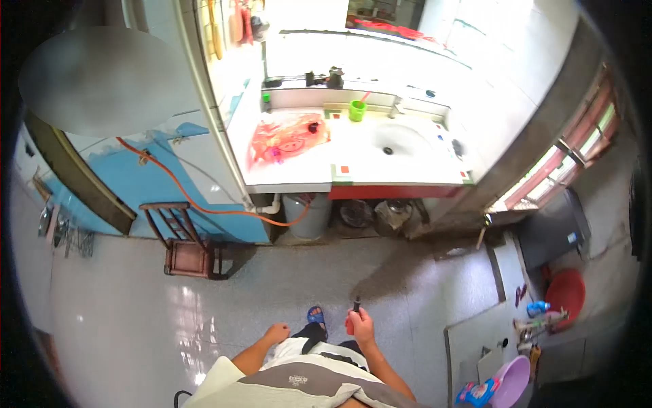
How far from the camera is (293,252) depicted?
1.385 meters

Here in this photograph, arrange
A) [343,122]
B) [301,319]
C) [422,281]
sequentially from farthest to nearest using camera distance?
[422,281] → [301,319] → [343,122]

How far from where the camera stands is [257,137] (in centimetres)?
80.3

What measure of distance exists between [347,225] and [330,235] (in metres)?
0.133

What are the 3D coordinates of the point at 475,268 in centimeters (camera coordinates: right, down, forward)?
(130.4, 53.2, 144.5)

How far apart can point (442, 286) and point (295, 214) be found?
1232mm

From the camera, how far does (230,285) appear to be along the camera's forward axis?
120.9 centimetres

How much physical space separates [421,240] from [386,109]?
996mm

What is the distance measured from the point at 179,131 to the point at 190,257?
79.9 cm

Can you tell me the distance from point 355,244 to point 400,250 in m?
0.362

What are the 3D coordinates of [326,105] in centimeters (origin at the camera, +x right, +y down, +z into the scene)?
(-0.6, -55.0, 102.9)

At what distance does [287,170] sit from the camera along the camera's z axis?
2.733ft

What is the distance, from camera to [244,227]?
1.133m

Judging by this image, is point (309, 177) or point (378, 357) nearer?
point (378, 357)

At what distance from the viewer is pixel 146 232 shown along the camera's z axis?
0.957 m

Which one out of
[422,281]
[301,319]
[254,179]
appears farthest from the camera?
[422,281]

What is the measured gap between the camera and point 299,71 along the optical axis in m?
0.900

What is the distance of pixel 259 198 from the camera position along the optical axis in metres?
0.958

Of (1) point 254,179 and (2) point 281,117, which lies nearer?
(1) point 254,179

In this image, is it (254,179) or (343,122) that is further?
(343,122)

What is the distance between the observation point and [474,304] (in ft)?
4.131

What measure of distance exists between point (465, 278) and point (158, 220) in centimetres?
221.5

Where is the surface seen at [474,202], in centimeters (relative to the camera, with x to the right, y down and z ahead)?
(96.6, -3.8, 112.5)
